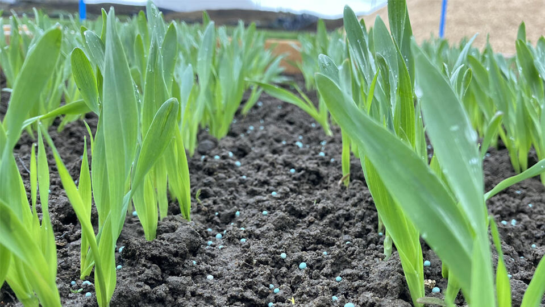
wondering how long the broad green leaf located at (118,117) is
It measures roughly 10.0 cm.
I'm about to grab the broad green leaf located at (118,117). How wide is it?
Close to 1.4 cm.
